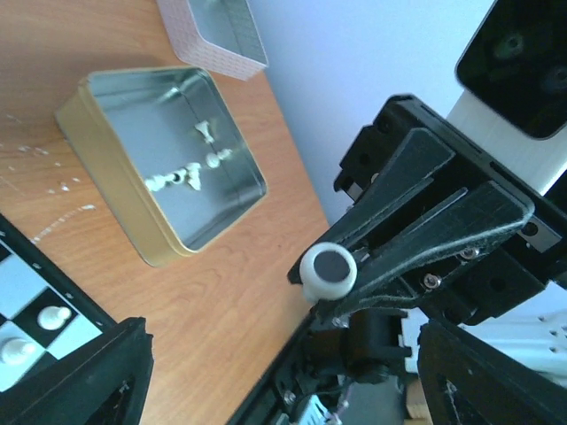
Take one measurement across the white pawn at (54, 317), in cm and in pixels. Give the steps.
Real size ≈ 1.6 cm
Opposite edges: (54, 306), (54, 329)
Apparent size = 329 - 306 = 23 px
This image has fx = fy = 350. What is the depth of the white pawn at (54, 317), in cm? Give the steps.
Distance from the camera = focal length × real size / apparent size = 350 × 1.6 / 23 = 24.3 cm
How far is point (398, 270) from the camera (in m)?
0.106
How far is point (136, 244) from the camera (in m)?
0.333
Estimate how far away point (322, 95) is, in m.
0.716
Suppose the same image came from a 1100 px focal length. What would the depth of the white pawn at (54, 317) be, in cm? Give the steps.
Distance from the camera = focal length × real size / apparent size = 1100 × 1.6 / 23 = 76.5 cm
